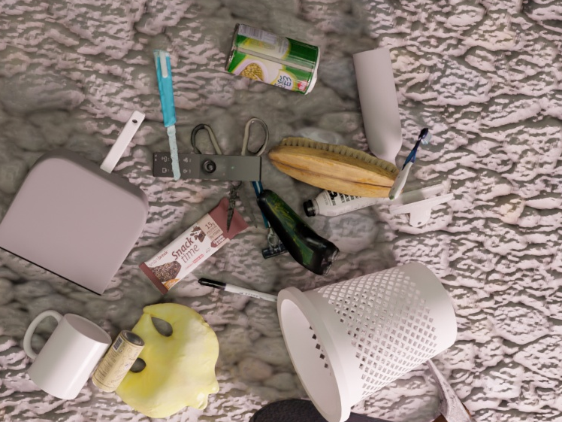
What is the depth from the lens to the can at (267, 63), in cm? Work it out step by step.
Opposite edges: (231, 47), (317, 72)
True span parallel to the image plane ~ 12.3 cm
Span in pixels = sqrt((317 - 231)**2 + (72 - 47)**2) = 90 px
Focal length ~ 690 px
Distance from the camera = focal length * true span / span in pixels = 690 * 12.3 / 90 = 94.3 cm
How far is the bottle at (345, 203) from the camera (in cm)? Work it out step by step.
Opposite edges: (304, 202), (386, 202)
True span parallel to the image plane ~ 12.0 cm
Span in pixels = 386 - 304 = 82 px
Distance from the camera = focal length * true span / span in pixels = 690 * 12.0 / 82 = 101.0 cm
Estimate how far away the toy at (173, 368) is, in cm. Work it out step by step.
Opposite edges: (165, 302), (165, 418)
True span parallel to the image plane ~ 16.3 cm
Span in pixels = 418 - 302 = 116 px
Distance from the camera = focal length * true span / span in pixels = 690 * 16.3 / 116 = 97.0 cm
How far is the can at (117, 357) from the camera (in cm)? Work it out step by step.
Opposite edges: (137, 334), (99, 389)
True span parallel to the image plane ~ 9.1 cm
Span in pixels = sqrt((137 - 99)**2 + (389 - 334)**2) = 67 px
Distance from the camera = focal length * true span / span in pixels = 690 * 9.1 / 67 = 93.7 cm
